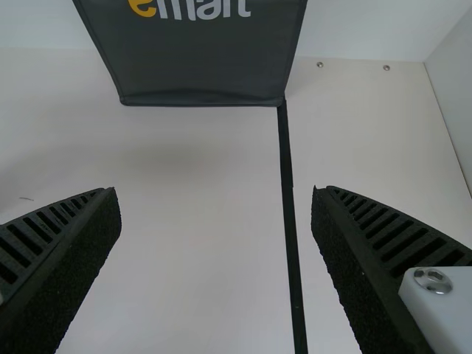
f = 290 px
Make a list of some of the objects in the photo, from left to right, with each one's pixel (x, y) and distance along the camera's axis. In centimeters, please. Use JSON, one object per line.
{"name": "dark gray emart bag", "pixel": [155, 52], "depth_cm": 41.5}
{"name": "black strap", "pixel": [293, 258], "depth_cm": 42.3}

